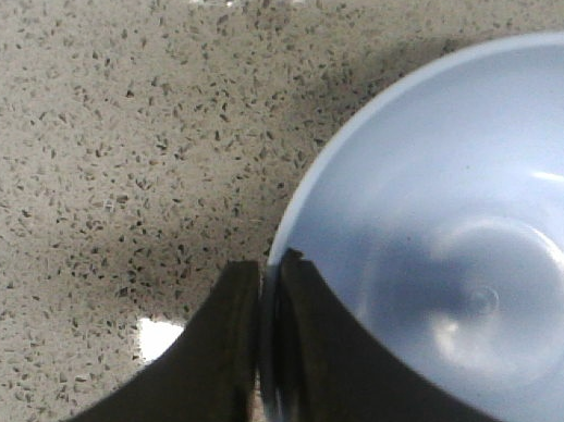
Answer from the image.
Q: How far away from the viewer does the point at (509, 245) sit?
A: 17.0 cm
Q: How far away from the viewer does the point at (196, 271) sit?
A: 17.3 cm
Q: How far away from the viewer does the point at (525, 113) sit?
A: 14.3 cm
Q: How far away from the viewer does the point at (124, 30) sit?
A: 17.4 cm
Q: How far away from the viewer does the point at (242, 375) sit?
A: 8.7 cm
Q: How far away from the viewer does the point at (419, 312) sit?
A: 17.2 cm
